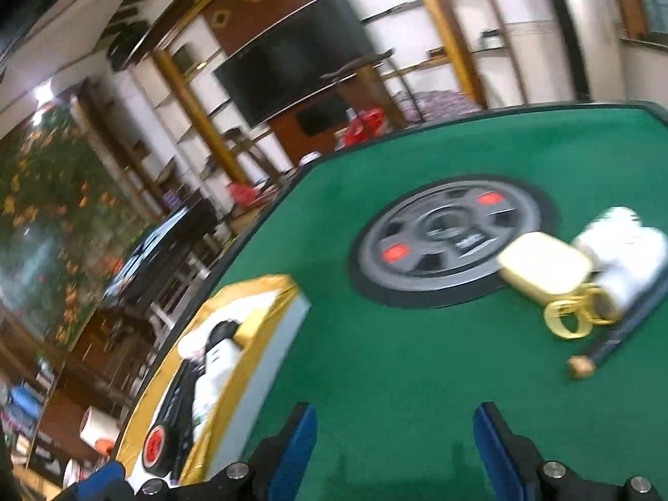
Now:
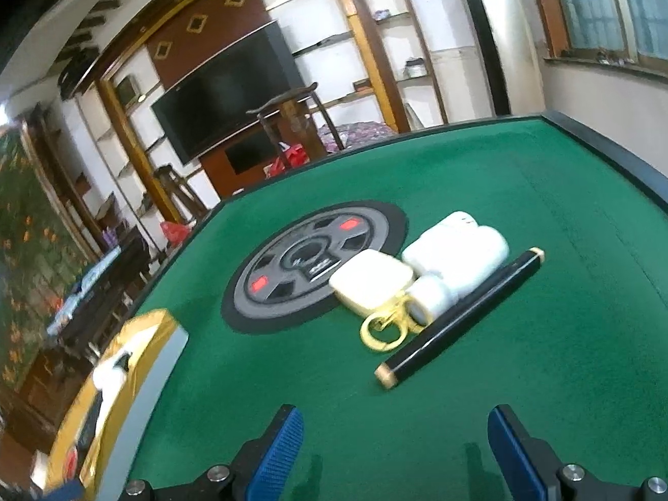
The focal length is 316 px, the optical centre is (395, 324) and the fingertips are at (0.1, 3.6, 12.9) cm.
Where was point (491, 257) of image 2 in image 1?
[660, 259]
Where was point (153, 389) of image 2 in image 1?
[273, 360]
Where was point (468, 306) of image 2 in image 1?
[641, 303]
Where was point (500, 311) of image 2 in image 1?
[664, 312]
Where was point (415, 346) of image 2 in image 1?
[603, 338]
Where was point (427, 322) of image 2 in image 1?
[611, 316]
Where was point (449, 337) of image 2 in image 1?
[631, 332]
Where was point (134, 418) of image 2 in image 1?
[254, 392]
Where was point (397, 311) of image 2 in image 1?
[581, 302]
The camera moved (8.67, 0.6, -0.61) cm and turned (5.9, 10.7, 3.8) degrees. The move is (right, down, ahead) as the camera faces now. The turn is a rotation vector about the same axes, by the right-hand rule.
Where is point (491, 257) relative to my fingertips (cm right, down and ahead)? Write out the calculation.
Same point in image 1: (660, 259)
Lens distortion: too large to triangulate
Depth by eye ~ 20.4 cm
Right of the camera ~ 6.6 cm
Down from the camera ~ -4.5 cm
From the fingertips = (right, down, depth) - fingertips = (6.6, -4.5, 20.4) - (0.1, 3.6, 12.9) = (6.5, -8.1, 7.5) cm
Is that point where the fingertips would close? no
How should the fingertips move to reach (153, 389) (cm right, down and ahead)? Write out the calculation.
Same point in image 1: (273, 360)
Lens distortion: too large to triangulate
Depth by eye ~ 24.0 cm
Right of the camera ~ -24.1 cm
Down from the camera ~ 6.5 cm
From the fingertips = (right, down, depth) - fingertips = (-24.1, 6.5, 24.0) - (0.1, 3.6, 12.9) = (-24.2, 2.9, 11.1) cm
Is that point where the fingertips would close? no
